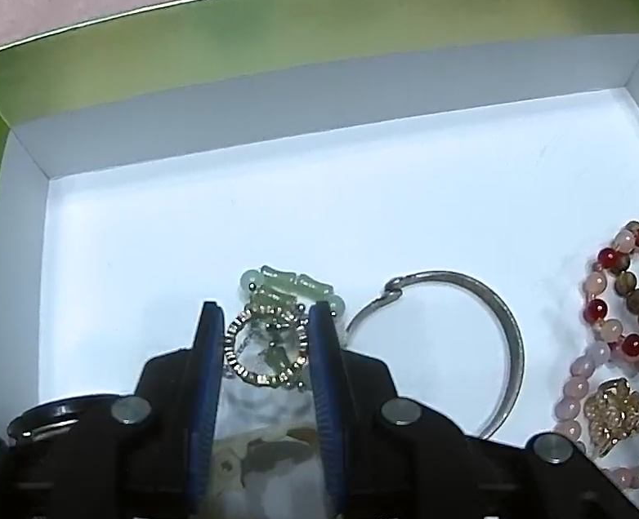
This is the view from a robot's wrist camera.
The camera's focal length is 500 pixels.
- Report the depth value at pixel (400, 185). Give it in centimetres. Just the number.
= 18.1
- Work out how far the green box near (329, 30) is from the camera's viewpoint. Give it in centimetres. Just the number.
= 14.3
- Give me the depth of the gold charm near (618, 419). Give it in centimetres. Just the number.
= 13.6
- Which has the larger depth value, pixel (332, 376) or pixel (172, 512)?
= pixel (332, 376)
